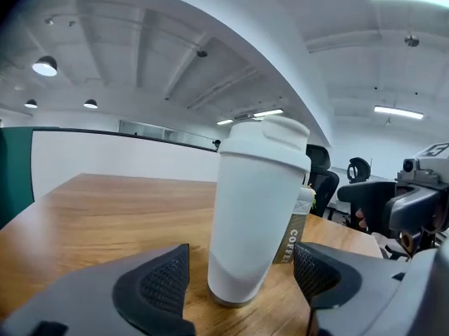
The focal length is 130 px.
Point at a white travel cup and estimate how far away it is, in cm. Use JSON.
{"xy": [264, 165], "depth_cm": 8.3}
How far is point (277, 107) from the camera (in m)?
4.00
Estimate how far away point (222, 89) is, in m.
3.77
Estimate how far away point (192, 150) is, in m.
0.81
